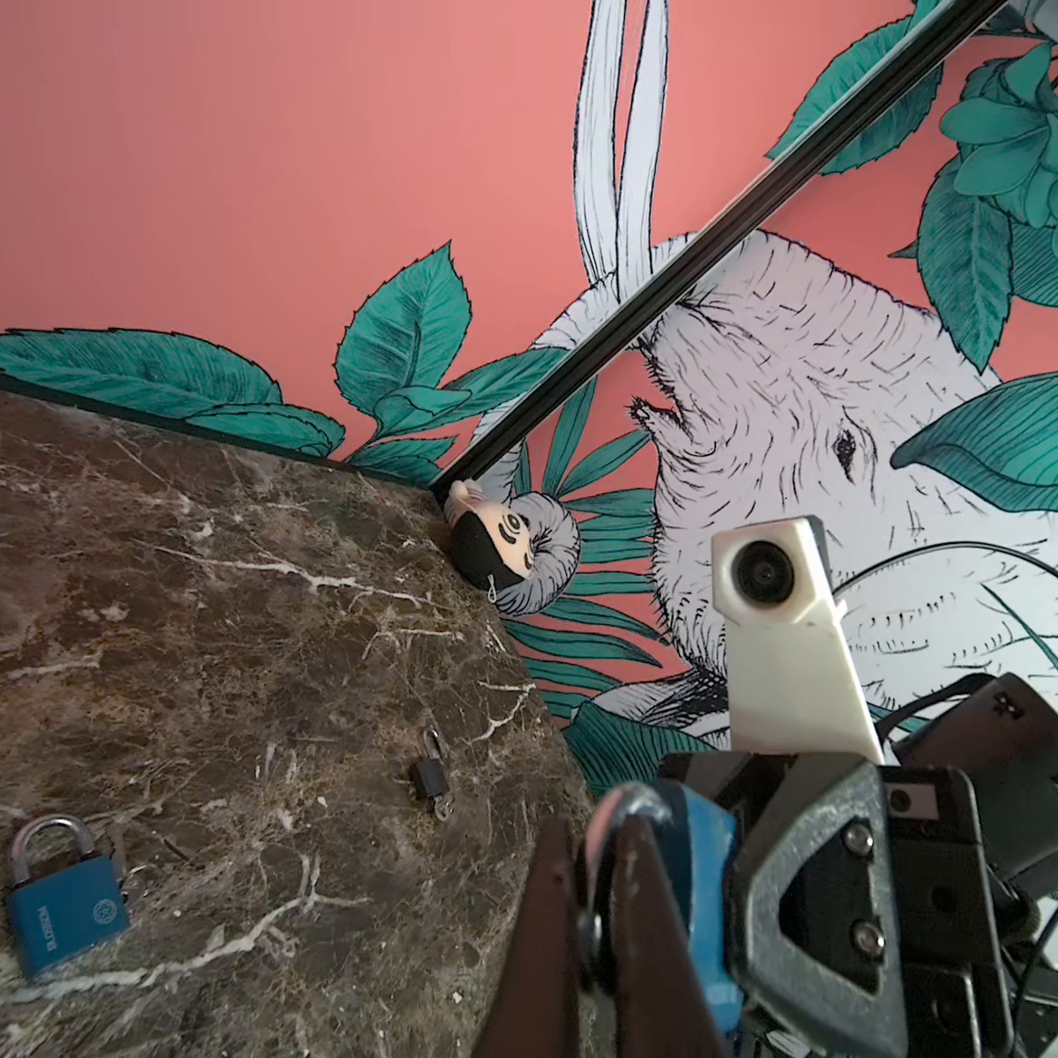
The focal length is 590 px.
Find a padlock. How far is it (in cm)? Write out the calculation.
Location: (65, 909)
Opposite edges: (40, 817), (78, 953)
Size in the image = √((78 − 40)² + (953 − 817)²) = 141 px
Actual size ≈ 6.4 cm
Distance = focal length × actual size / size in the image = 590 × 6.4 / 141 = 26.8 cm
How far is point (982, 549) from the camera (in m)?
0.671
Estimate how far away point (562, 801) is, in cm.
65.5
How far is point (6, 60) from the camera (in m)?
0.323
